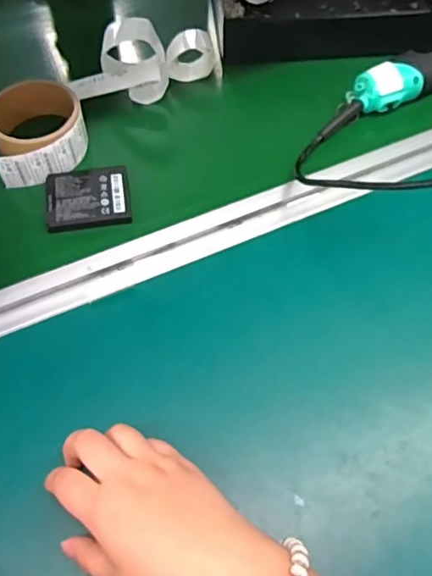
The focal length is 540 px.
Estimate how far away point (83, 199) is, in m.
0.486
